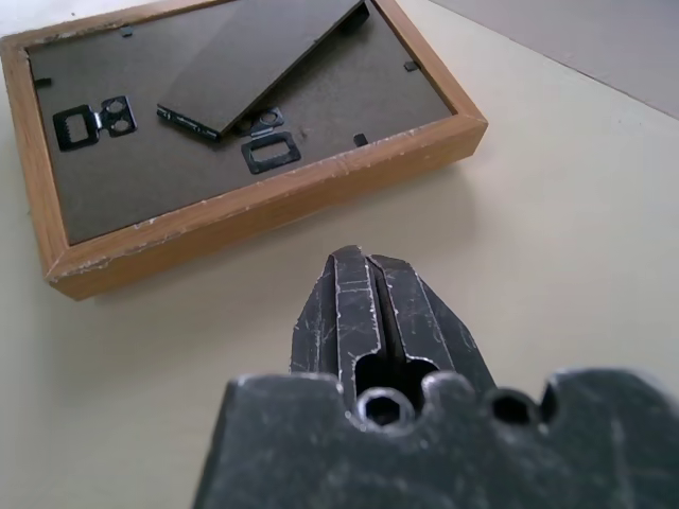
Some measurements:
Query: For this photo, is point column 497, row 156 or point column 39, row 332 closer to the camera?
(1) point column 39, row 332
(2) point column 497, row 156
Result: (1) point column 39, row 332
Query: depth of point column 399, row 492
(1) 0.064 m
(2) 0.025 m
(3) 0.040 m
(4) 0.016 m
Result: (3) 0.040 m
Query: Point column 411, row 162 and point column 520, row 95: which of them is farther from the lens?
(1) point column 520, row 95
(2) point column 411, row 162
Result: (1) point column 520, row 95
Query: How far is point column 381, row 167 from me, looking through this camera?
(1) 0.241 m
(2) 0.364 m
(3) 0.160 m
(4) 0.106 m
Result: (3) 0.160 m
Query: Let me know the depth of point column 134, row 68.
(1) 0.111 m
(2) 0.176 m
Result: (2) 0.176 m
